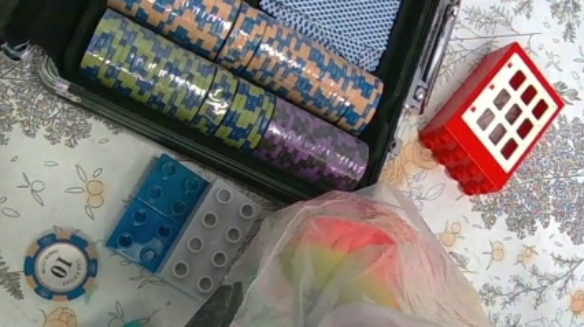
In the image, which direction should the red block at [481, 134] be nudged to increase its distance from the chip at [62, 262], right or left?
Right.
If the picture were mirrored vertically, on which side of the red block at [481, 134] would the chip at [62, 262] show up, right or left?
Left.
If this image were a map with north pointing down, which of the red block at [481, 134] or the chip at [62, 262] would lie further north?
The chip.
